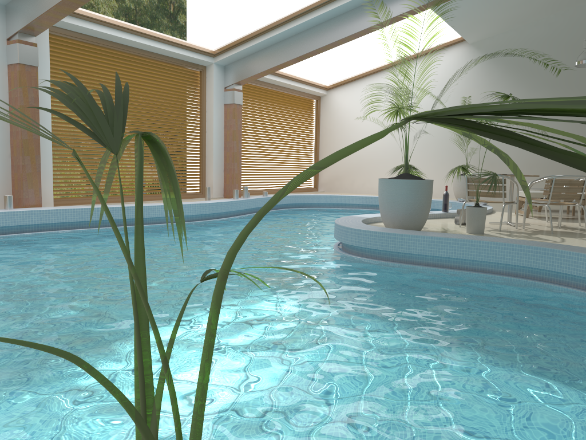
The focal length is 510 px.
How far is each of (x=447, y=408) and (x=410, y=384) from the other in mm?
263

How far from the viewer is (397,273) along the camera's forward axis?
4989 millimetres

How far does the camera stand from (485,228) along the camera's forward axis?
6.76m

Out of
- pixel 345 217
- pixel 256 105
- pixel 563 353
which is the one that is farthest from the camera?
pixel 256 105

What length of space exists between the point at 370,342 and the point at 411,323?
0.51 m

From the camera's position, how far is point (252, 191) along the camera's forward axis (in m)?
13.4

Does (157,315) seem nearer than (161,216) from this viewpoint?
Yes

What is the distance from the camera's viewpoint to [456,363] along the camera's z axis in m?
2.69

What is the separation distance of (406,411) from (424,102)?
1326 centimetres

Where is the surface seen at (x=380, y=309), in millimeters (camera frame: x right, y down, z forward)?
(638, 650, 3708)

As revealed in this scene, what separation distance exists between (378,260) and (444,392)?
3.33 meters

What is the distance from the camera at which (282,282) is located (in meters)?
4.51

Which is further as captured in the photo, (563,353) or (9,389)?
(563,353)

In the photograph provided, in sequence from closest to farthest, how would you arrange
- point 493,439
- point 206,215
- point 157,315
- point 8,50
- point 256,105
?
point 493,439 → point 157,315 → point 8,50 → point 206,215 → point 256,105

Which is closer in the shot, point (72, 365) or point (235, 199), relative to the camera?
point (72, 365)

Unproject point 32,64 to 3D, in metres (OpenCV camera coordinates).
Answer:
(-3.92, -2.34, 7.63)

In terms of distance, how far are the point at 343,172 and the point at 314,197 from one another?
331 cm

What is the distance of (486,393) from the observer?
2.33 meters

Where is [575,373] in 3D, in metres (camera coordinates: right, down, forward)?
(1.44, 0.78, 2.59)

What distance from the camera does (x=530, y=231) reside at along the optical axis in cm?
654

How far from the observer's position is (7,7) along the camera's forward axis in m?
7.50

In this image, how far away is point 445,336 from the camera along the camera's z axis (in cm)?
312

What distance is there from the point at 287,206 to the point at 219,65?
12.1 ft
